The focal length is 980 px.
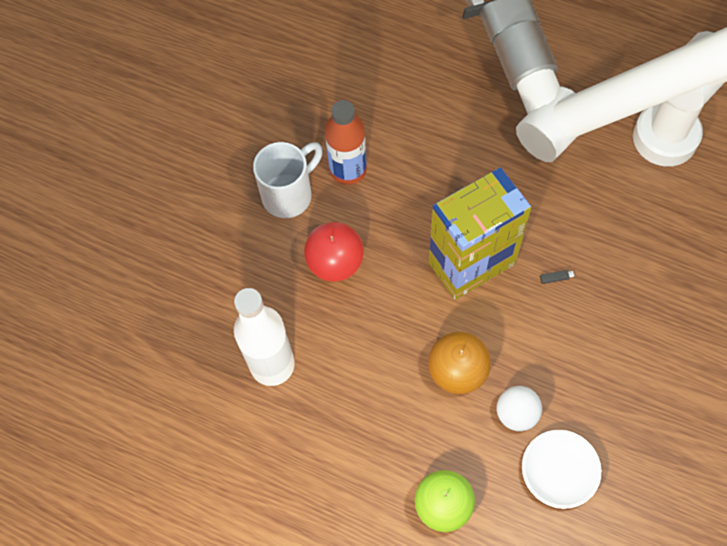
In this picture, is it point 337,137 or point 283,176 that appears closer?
point 337,137

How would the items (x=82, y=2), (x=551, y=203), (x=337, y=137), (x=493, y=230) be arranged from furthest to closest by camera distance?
1. (x=82, y=2)
2. (x=551, y=203)
3. (x=337, y=137)
4. (x=493, y=230)

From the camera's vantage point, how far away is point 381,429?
1.274m

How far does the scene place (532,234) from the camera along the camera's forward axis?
4.510 ft

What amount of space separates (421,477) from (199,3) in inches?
32.11

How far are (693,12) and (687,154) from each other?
272mm

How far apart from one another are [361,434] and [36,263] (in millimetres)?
518

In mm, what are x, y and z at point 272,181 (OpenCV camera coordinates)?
(-131, -131, 1416)

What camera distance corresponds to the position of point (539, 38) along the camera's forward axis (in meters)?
1.339

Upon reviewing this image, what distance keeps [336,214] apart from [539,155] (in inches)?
11.56

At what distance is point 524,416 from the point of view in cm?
122.2

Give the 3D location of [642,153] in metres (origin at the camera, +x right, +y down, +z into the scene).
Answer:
(0.399, -0.171, 1.407)

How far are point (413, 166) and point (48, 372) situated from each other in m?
0.580

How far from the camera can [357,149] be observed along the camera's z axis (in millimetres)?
1334

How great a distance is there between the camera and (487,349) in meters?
1.257

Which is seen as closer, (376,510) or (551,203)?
(376,510)

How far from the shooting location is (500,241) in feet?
4.067

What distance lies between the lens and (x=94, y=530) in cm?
123.4

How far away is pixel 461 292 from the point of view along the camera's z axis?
1326mm

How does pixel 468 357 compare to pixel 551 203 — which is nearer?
pixel 468 357

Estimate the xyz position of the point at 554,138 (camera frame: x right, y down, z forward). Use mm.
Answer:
(253, -177, 1302)

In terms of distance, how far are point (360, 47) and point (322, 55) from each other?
0.196ft

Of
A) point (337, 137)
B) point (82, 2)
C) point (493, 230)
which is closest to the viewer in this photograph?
point (493, 230)
